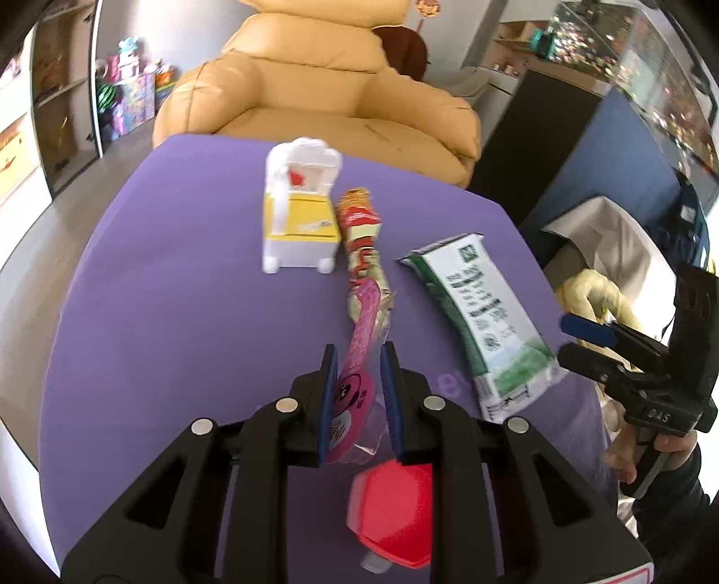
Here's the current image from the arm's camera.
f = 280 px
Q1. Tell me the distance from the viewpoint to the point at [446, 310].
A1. The point at [446, 310] sits about 20.9 cm away.

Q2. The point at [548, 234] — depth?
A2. That's 63.5 cm.

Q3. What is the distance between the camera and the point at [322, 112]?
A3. Approximately 70.2 cm.

